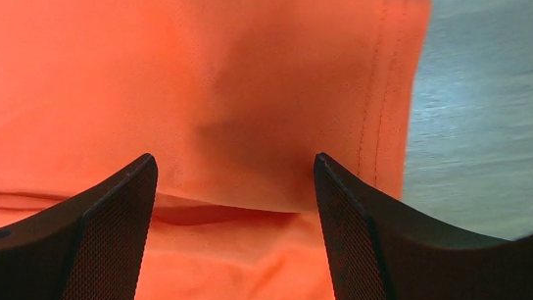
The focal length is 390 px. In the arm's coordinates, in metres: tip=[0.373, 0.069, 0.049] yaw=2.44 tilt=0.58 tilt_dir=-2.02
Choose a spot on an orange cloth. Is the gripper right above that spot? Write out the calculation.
Orange cloth: at (66, 78)
Where the gripper would land: (244, 136)
Gap right in the picture ≈ -0.087 m
Gap up in the picture ≈ 0.024 m
Picture right, in the arm's axes = (cos(yaw), sin(yaw)) = (cos(2.44), sin(2.44)) = (-0.764, 0.645)
Picture up, in the arm's axes = (-sin(yaw), cos(yaw)) = (-0.645, -0.764)
Move = gap right · picture right + gap up · picture up = -0.087 · (-0.764, 0.645) + 0.024 · (-0.645, -0.764) = (0.051, -0.074) m
Target = tip + move = (0.373, 0.069) + (0.051, -0.074) = (0.424, -0.005) m
Distance to move = √(0.051² + (-0.074)²) = 0.090 m
Lined up (within 0.02 m)? 0.090 ≥ 0.02, so no
